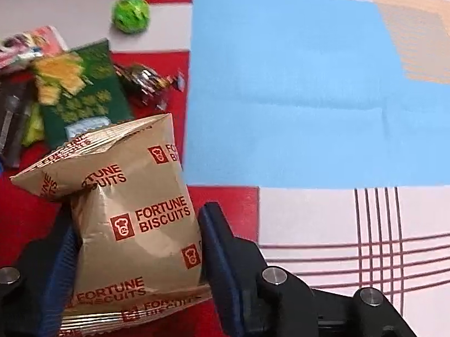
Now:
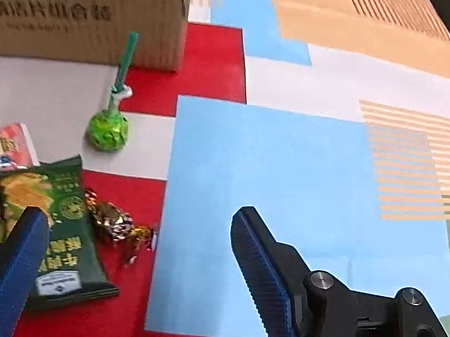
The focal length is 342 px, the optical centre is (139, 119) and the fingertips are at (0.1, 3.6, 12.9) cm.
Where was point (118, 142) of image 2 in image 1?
[141, 21]
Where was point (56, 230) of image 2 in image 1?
[87, 90]
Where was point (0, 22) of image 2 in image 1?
out of view
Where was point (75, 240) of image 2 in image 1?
[106, 93]
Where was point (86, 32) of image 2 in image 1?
out of view
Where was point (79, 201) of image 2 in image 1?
[108, 65]
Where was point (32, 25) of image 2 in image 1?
out of view
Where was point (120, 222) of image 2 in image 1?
[148, 75]
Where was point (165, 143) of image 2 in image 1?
[185, 22]
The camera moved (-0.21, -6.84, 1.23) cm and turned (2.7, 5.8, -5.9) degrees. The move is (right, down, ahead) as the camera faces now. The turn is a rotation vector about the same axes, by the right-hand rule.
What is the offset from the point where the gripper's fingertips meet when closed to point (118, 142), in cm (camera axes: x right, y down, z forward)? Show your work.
In image 1: (141, 21)
Lens distortion: small
Without the rotation = (141, 21) rotated by (-2.7, -5.8, 5.9) degrees = (116, 37)
Shift in y = 37 - 142 = -105 px
Pixels from centre = 37 - 119 = -82 px
Depth = (focal length × move down - pixels from centre × move ahead) / shift = (342 × (-6.84) - (-82) × 1.23) / (-105) = (-2339.28 - (-100.86)) / (-105) = -2238.42 / (-105) = 21.3 cm
Right of the camera = (x - centre x) × depth / focal length = (118 - 139) × 21.3 / 342 = -1.3 cm
Down from the camera = (y - centre y) × depth / focal length = (142 - 119) × 21.3 / 342 = 1.4 cm
Offset = (right, down, depth) - fingertips = (-1.3, 1.4, 21.3) - (0.1, 3.6, 12.9) = (-1.4, -2.2, 8.4) cm
Between the fingers? no
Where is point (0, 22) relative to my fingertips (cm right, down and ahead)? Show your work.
In image 1: out of view, so can't triangulate
Estimated depth ≈ 23.0 cm
Right of the camera ≈ -10.3 cm
Down from the camera ≈ -7.2 cm
Offset = (right, down, depth) - fingertips = (-10.3, -7.2, 23.0) - (0.1, 3.6, 12.9) = (-10.4, -10.8, 10.1) cm
Between the fingers? no
